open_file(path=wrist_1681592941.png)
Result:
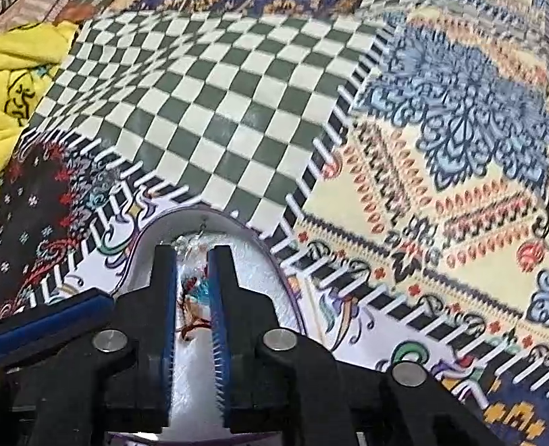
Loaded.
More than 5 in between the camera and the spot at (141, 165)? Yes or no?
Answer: Yes.
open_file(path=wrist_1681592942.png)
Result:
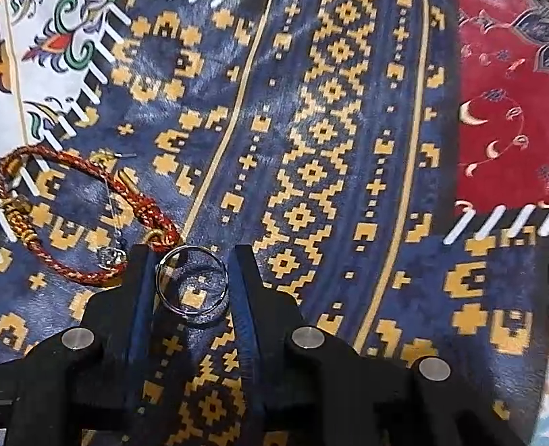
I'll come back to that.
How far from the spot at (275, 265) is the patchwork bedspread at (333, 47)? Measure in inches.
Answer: ~3.6 in
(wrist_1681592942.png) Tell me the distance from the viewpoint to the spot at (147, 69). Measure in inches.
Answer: Somewhere near 6.5 in.
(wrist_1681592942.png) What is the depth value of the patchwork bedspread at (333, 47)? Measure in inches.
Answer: It's 6.4 in away.
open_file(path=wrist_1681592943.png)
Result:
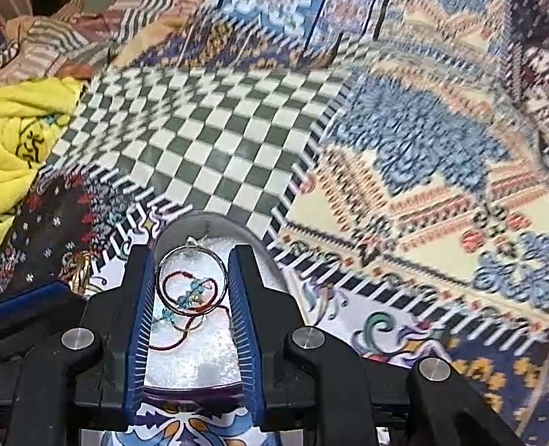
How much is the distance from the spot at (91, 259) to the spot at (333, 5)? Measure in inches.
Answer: 17.8 in
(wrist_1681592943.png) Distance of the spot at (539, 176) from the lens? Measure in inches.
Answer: Looks like 9.7 in.
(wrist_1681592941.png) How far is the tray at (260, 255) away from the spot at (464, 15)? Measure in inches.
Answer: Around 10.6 in.
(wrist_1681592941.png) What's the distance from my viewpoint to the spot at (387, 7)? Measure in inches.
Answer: Maybe 12.0 in.
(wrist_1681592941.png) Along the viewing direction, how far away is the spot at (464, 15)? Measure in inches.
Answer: Approximately 11.3 in.
